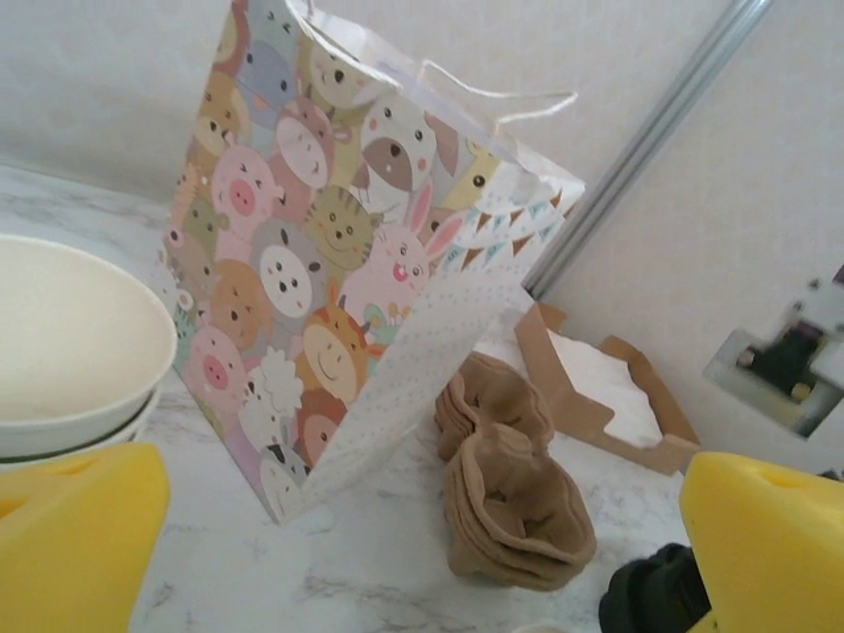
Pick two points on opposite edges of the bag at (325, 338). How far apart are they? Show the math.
Real span ≈ 31.9 cm
Opposite edges: (268, 508), (418, 64)
Span in pixels = √((418 - 268)² + (508 - 64)²) = 469 px
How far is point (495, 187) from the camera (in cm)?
23.0
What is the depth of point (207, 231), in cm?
35.0
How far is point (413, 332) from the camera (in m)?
0.28
